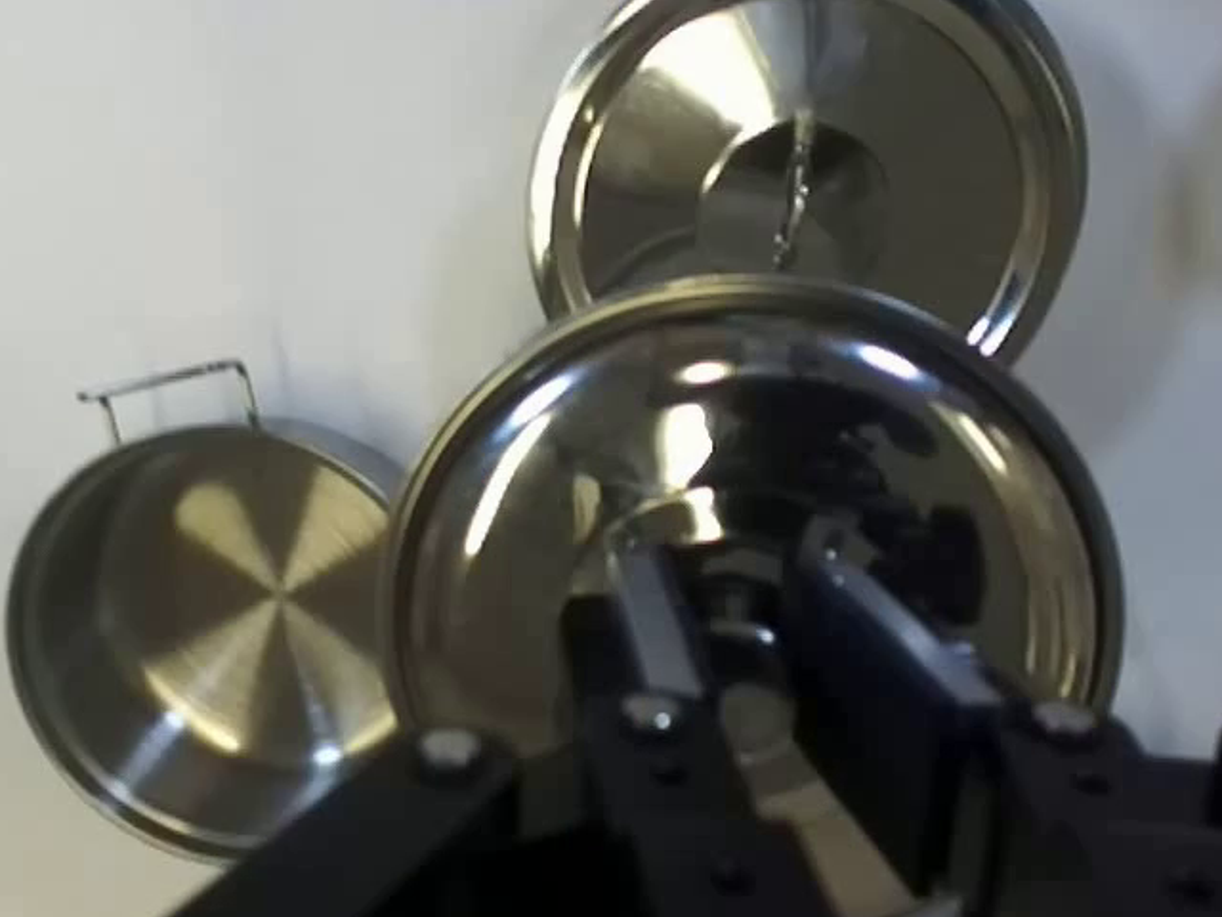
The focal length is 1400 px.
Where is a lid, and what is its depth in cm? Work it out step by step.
Position in the image: (816, 123)
Edge pixels: (556, 103), (1083, 149)
Apparent size = √((1083 - 556)² + (149 - 103)²) = 529 px
Real size ≈ 9.4 cm
Depth = focal length × real size / apparent size = 1400 × 9.4 / 529 = 24.9 cm
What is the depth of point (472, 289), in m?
0.302
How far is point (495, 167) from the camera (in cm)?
29.4
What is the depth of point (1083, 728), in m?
0.127
